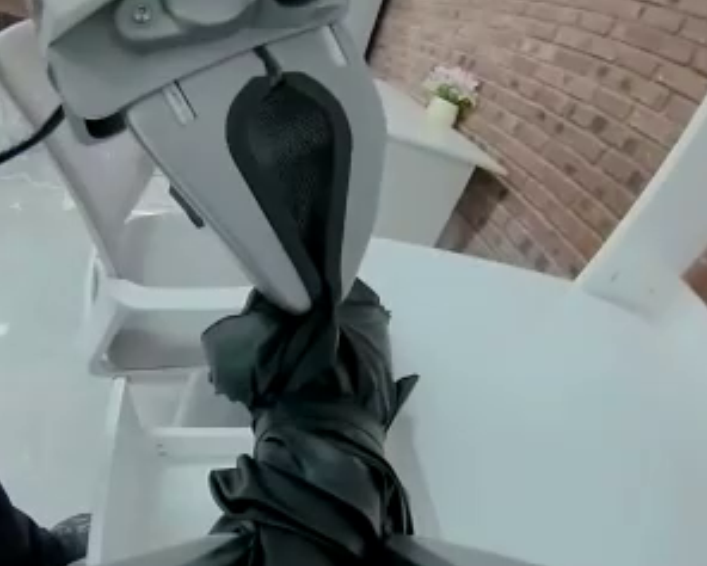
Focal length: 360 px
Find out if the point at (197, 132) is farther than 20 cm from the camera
no
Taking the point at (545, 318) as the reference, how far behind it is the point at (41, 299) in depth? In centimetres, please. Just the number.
72.4
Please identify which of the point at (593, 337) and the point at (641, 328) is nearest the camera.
point at (593, 337)
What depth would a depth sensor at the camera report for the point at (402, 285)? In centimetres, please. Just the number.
35.6
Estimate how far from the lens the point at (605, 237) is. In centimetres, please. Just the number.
73.6
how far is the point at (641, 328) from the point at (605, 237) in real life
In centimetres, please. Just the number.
32.8
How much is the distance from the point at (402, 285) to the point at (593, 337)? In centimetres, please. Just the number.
26.3
